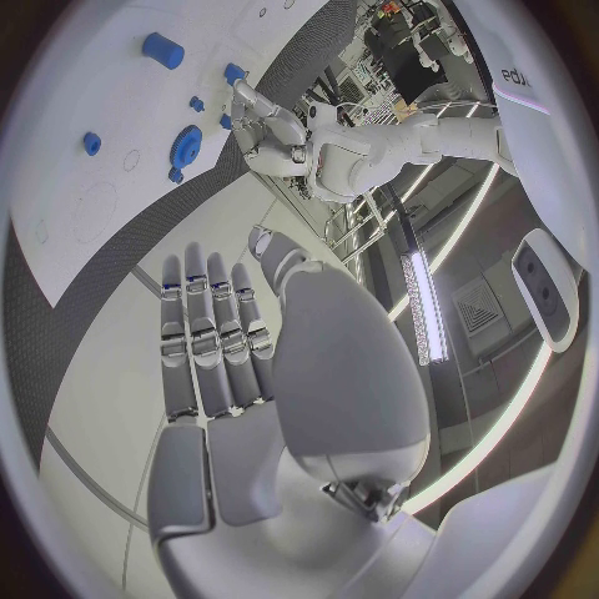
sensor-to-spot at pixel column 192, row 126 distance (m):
0.182
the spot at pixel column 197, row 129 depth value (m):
0.190
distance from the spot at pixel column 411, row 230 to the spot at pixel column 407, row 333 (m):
2.292
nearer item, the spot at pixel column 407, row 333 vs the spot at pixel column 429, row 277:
spot at pixel column 429, row 277
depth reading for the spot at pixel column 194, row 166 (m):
0.281
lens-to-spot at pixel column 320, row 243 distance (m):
1.363
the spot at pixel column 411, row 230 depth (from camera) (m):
0.624
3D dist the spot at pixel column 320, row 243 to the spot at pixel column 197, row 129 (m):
1.239
